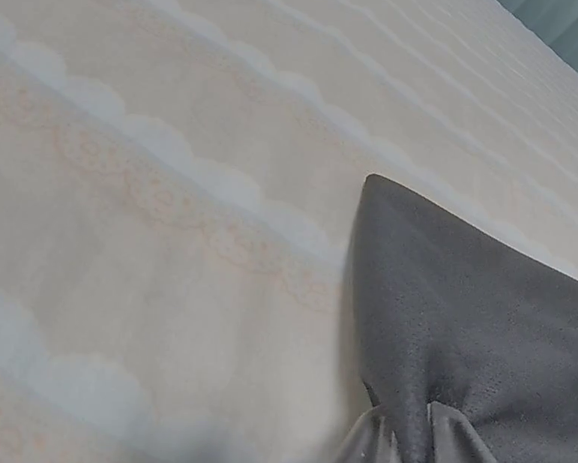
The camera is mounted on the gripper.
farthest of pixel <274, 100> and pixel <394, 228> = pixel <274, 100>
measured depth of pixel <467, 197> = 198 mm
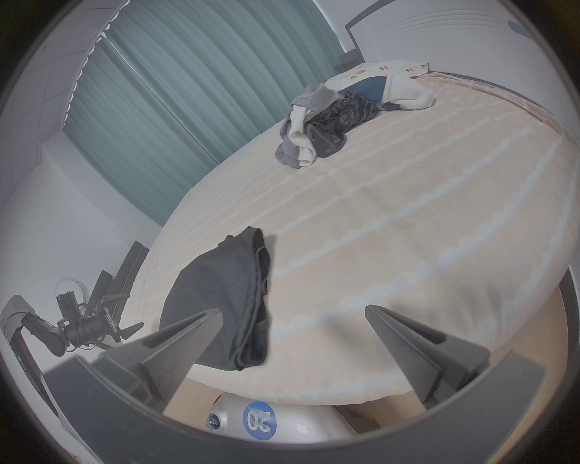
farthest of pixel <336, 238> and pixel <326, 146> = pixel <326, 146>
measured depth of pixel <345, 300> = 144 mm
